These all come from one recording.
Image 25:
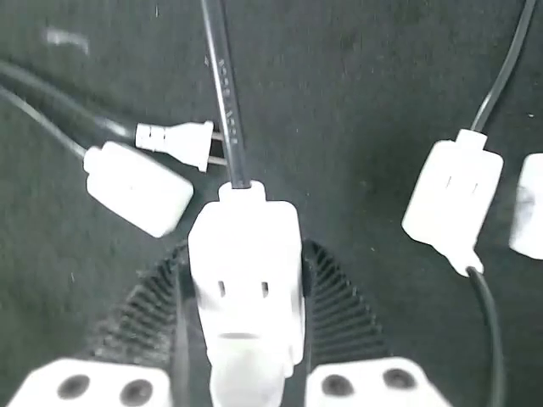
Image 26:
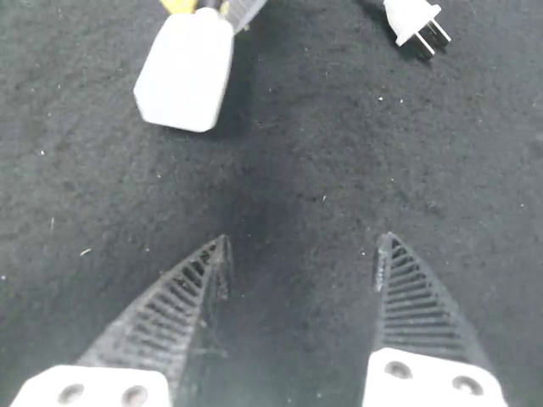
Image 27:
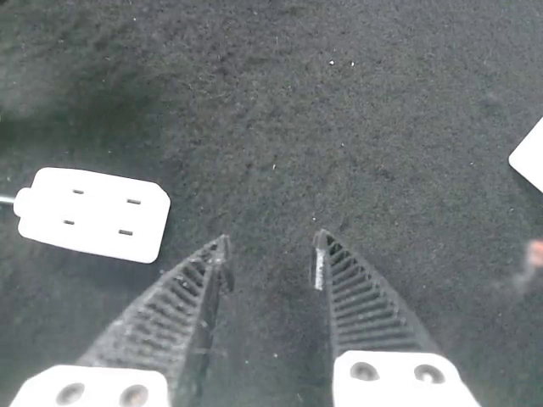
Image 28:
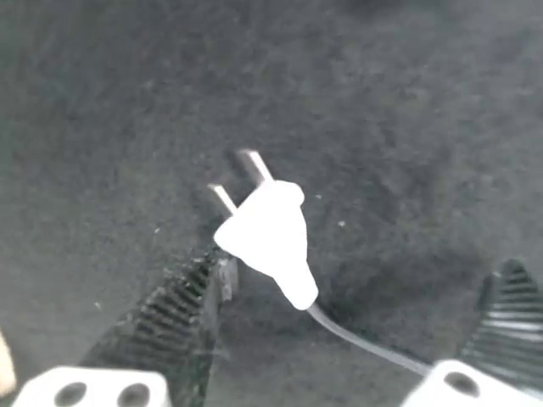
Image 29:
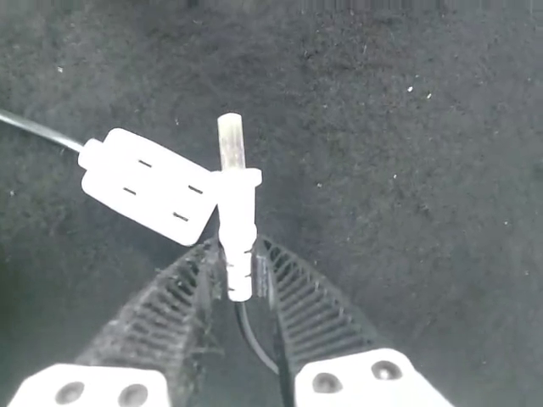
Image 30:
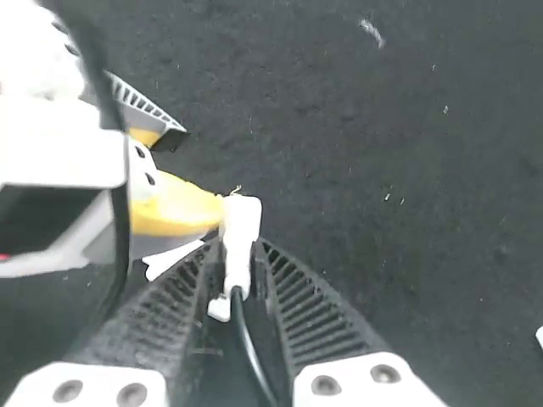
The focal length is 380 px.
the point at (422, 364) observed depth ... 21.0 centimetres
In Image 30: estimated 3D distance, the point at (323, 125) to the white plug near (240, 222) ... 14.6 centimetres
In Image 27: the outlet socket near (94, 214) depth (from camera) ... 14.5 centimetres
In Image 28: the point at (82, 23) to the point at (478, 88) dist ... 9.5 centimetres
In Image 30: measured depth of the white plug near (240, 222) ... 13.0 centimetres
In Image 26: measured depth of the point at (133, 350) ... 8.8 centimetres
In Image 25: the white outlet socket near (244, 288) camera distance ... 11.2 centimetres
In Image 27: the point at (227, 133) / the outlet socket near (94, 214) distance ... 6.5 centimetres
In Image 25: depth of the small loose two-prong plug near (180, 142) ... 18.7 centimetres
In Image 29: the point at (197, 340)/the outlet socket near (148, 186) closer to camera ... the point at (197, 340)
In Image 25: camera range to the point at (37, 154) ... 21.5 centimetres
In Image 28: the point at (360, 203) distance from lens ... 10.9 centimetres
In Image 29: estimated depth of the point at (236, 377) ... 16.7 centimetres
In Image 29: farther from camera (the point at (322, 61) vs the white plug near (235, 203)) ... the point at (322, 61)
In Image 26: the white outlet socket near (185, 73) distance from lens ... 14.5 centimetres
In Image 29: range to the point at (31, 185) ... 16.0 centimetres
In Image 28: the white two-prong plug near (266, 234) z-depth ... 10.6 centimetres
